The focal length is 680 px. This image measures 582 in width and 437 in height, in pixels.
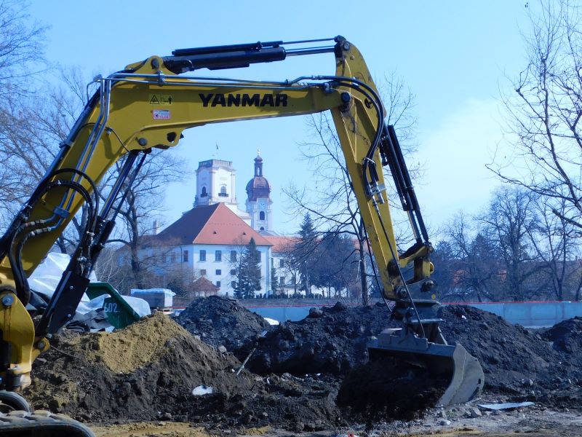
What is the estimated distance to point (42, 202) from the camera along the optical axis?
5.77m

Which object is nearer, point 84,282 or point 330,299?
point 84,282

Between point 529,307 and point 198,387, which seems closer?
point 198,387

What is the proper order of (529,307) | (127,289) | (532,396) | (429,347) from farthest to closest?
(127,289)
(529,307)
(532,396)
(429,347)

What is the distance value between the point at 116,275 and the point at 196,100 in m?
37.3

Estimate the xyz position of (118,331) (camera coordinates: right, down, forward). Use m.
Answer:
(-2.70, 1.77, 10.70)

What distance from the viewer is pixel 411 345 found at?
7812 millimetres

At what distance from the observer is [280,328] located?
1385 cm

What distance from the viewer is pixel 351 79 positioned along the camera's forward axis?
755cm

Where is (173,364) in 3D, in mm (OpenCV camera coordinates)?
(-1772, 2200, 10320)

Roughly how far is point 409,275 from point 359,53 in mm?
2607

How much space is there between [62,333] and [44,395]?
201 cm

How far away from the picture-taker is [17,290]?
5.48m

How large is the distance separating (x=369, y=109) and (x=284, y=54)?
1.36 meters

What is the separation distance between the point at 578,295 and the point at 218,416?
1496 inches

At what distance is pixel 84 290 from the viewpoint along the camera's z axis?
18.9 ft

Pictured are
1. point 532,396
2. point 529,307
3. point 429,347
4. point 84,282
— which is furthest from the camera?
point 529,307

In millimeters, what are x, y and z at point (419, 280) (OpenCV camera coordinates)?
(1451, 695, 7734)

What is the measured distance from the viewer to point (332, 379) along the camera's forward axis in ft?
39.5

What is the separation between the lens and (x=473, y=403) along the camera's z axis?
9695 mm

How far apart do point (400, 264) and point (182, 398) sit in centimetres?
399

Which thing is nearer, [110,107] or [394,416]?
[110,107]

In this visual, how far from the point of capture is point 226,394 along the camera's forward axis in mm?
9383
